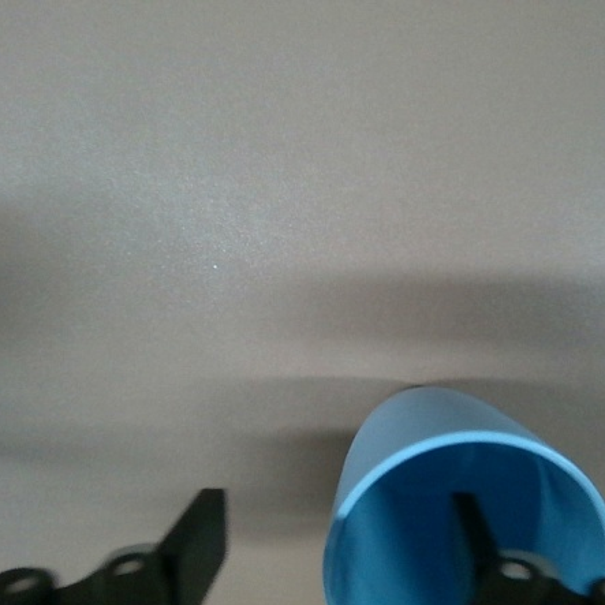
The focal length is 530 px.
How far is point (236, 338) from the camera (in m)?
0.234
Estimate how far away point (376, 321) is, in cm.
23.5
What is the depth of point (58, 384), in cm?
23.4
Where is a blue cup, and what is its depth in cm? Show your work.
Position in the image: (434, 443)
Edge pixels: (324, 557), (571, 462)
Span in pixels = √((571 - 324)² + (557 - 462)²) = 265 px
True span ≈ 7.0 cm
Distance = focal length × true span / span in pixels = 530 × 7.0 / 265 = 14.0 cm
